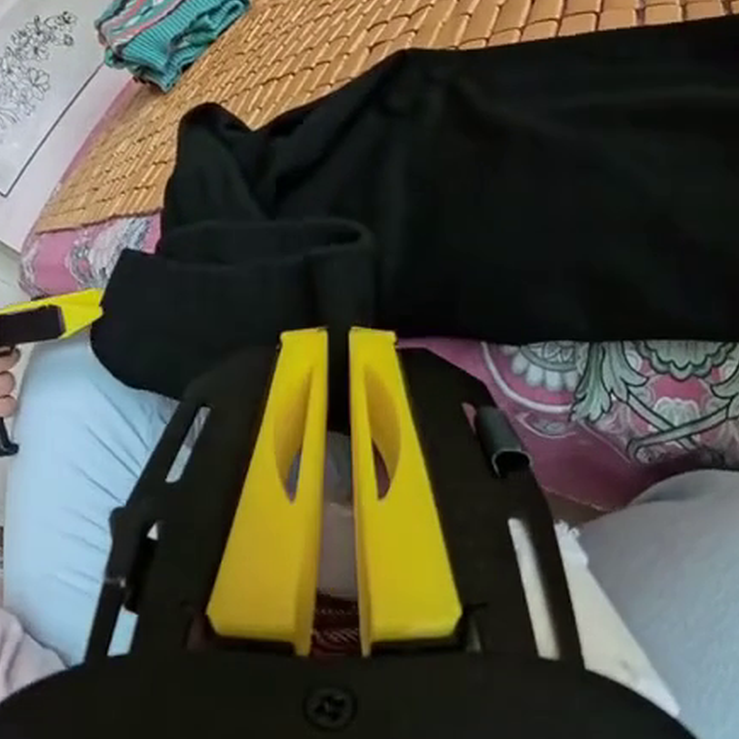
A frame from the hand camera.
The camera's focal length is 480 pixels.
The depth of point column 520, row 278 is 16.8 centimeters.
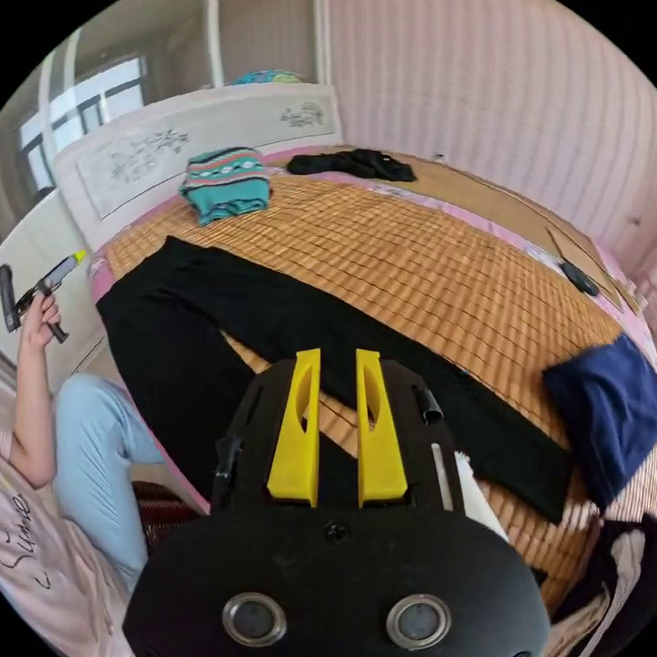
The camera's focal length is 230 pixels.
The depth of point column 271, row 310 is 33.1 centimeters.
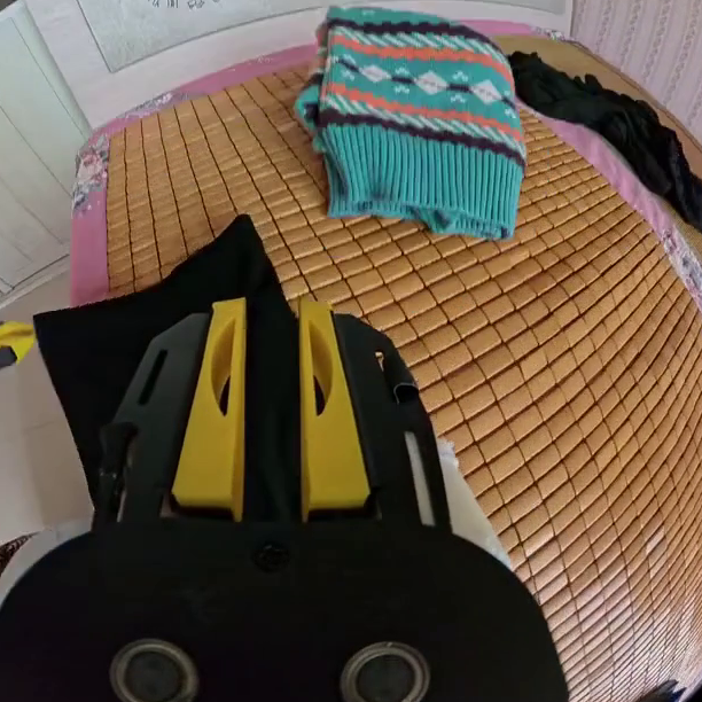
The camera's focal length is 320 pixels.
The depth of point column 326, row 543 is 5.2 centimeters.
